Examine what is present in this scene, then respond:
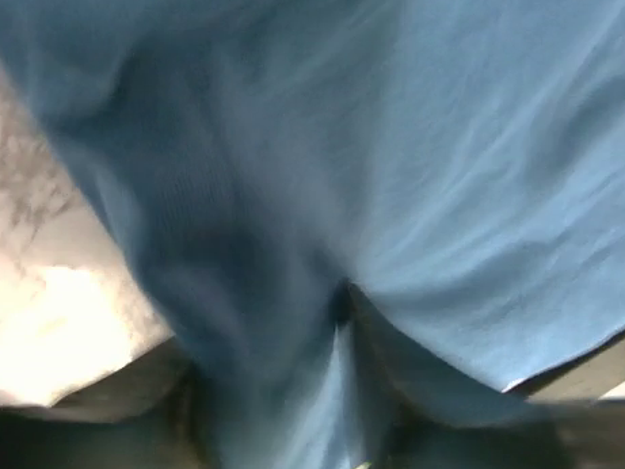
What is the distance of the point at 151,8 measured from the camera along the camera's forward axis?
86 millimetres

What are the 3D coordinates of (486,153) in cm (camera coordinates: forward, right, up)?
(14.5, 4.7, 2.2)

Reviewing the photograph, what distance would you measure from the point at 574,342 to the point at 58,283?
0.707ft

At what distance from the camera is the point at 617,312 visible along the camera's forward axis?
0.795 ft

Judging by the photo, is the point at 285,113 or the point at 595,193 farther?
the point at 595,193

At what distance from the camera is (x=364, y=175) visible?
13.1 cm

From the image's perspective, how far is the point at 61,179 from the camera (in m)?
0.102

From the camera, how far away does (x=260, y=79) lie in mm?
105

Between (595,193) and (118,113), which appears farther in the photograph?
(595,193)

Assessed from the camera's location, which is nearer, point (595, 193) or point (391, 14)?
point (391, 14)

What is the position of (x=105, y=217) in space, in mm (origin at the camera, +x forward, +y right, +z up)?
(111, -44, 4)

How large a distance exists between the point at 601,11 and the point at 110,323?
15.0 cm

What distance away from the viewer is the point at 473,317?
19.0cm

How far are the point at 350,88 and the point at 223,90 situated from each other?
29 millimetres

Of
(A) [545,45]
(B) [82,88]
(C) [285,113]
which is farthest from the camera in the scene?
(A) [545,45]

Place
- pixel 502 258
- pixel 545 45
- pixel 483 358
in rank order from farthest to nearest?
pixel 483 358 → pixel 502 258 → pixel 545 45

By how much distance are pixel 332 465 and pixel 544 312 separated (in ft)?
0.341

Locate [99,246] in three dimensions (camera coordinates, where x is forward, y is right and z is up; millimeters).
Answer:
(117, -48, -3)

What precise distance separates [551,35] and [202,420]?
0.123 metres

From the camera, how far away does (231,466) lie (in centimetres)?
14.3

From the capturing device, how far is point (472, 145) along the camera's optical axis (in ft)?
0.463

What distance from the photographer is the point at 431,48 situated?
4.68 inches

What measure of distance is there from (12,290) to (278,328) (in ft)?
0.203
